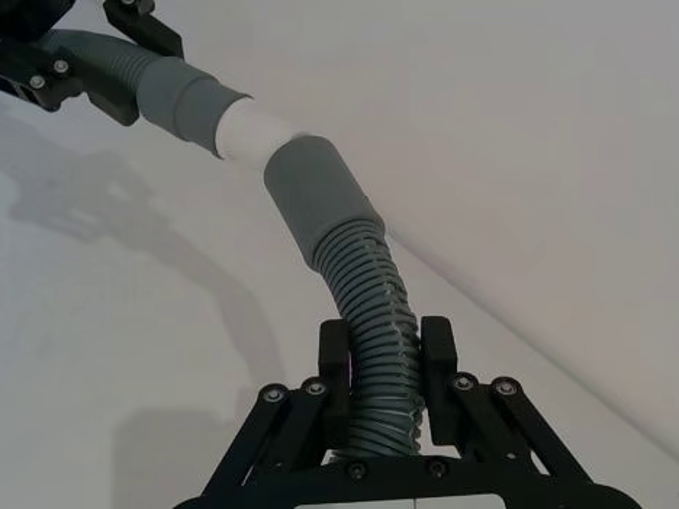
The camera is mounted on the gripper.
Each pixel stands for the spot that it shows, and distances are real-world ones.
How far is it from the spot at pixel [482, 254] over to the spot at pixel [534, 298]?
Answer: 2.0 inches
Camera distance of the spot at pixel [23, 205]?
Answer: 14.7 inches
i need the depth for the spot at pixel [150, 305]
Answer: 13.7 inches
Report the depth value at the spot at pixel [669, 284].
Answer: 14.1 inches
What's the distance to the spot at pixel [538, 103] from the camera position?
Answer: 14.6 inches
does the spot at pixel [482, 254] sit further than 10 inches away from the lens
(yes/no)
Answer: yes
distance from camera to the spot at pixel [534, 298]?
Answer: 16.9 inches
